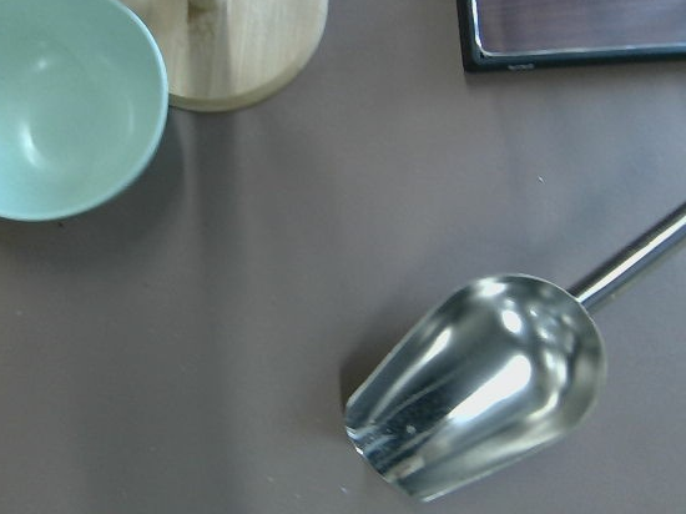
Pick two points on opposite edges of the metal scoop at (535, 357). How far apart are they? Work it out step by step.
Physical span ≈ 9.3 cm
Endpoints: (495, 276), (571, 429)
Span in pixels = √((571 − 495)² + (429 − 276)²) = 171 px
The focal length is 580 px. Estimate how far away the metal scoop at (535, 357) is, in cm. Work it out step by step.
Distance = focal length × physical span ÷ span in pixels = 580 × 9.3 ÷ 171 = 31.5 cm
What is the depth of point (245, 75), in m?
0.36
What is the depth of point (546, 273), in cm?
35.9
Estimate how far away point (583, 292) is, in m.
0.31
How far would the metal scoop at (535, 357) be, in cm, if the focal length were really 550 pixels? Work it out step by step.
Distance = focal length × physical span ÷ span in pixels = 550 × 9.3 ÷ 171 = 29.9 cm
